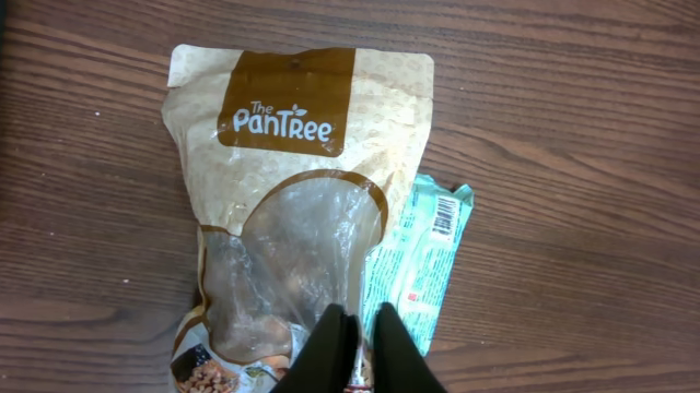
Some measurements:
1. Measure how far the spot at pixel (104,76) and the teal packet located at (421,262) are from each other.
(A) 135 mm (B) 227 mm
(B) 227 mm
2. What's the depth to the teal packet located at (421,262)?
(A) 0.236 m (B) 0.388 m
(A) 0.236 m
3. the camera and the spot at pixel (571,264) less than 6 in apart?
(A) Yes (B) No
(B) No
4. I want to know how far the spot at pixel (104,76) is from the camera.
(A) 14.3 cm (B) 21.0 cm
(B) 21.0 cm
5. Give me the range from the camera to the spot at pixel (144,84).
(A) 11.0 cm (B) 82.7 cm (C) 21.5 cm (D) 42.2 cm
(C) 21.5 cm
